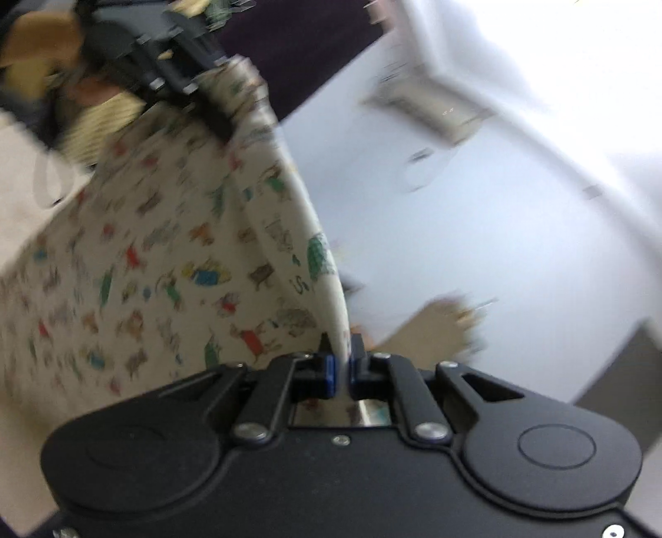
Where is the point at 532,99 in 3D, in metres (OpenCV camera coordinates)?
(1.459, -1.314, 1.751)

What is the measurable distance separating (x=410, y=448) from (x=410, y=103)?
3137mm

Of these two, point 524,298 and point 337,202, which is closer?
point 524,298

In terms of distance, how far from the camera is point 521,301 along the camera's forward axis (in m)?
1.82

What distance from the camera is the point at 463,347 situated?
1512mm

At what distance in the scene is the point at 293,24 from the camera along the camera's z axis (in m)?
1.58

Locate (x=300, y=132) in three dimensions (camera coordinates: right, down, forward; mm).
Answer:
(-361, -1216, 2481)

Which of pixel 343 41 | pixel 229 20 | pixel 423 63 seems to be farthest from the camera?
pixel 423 63

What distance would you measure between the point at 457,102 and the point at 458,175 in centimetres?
82.0

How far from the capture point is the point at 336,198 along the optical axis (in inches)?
106.38

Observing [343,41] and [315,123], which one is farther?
[315,123]

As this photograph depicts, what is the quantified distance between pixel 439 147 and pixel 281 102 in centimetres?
138.2

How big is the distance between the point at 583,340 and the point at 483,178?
4.747 ft

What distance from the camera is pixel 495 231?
80.39 inches

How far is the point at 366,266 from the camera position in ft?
7.82

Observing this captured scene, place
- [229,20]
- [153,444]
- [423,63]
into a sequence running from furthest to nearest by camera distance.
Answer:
[423,63]
[229,20]
[153,444]

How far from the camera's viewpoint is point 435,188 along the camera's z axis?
2.36 meters

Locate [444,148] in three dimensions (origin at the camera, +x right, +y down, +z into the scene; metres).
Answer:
(0.894, -1.075, 2.433)

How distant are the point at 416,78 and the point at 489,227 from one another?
1.75 meters

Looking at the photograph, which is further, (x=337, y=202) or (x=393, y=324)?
(x=337, y=202)

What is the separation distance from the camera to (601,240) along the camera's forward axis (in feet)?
5.39

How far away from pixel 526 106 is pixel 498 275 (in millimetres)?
1406

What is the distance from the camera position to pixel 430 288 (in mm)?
2129
